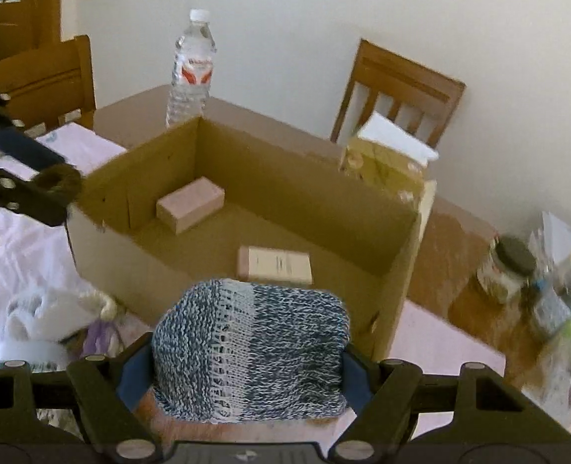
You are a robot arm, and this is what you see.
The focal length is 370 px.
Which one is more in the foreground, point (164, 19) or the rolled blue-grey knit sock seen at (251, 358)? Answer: the rolled blue-grey knit sock seen at (251, 358)
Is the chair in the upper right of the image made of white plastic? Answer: No, the chair in the upper right is brown and appears to be wooden.
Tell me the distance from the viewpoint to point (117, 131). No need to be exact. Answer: roughly 58 cm
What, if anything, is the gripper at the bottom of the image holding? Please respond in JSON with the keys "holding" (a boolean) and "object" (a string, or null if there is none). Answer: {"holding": true, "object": "bundled blue-grey knitted fabric item"}
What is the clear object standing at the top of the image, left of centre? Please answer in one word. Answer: Bottle
